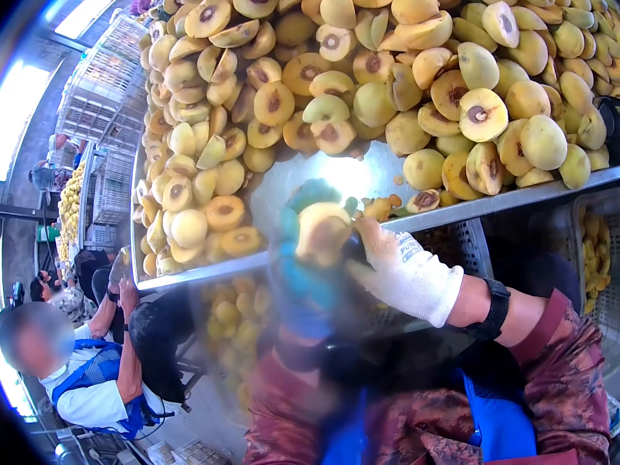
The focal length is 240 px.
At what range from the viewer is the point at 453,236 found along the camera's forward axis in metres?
0.574

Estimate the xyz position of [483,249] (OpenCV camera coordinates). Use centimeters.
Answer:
(32.0, 3.1, 35.7)

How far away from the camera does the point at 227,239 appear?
0.374 meters

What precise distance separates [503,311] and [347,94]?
1.084 feet

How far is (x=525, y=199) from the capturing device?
20.0cm

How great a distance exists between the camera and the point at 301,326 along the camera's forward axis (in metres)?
0.230

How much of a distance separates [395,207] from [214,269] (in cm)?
31.4

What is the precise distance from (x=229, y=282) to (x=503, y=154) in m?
0.655

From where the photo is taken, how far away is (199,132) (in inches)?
13.68

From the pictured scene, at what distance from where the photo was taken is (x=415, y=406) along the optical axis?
0.191 meters

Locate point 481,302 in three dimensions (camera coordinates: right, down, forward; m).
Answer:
(0.154, 0.064, 0.168)

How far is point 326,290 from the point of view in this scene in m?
0.232

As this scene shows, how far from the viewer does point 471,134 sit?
20.7cm

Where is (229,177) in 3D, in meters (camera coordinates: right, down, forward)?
(-0.142, -0.095, 0.391)

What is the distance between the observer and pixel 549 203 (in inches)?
15.89

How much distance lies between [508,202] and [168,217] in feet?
1.722
